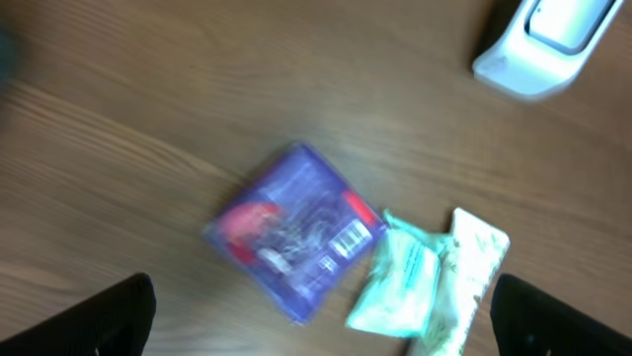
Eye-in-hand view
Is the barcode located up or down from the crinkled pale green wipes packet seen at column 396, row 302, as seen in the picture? Up
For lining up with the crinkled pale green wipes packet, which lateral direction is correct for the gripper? Right
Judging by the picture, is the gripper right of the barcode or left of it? Left
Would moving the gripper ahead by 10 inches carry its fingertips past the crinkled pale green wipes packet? Yep
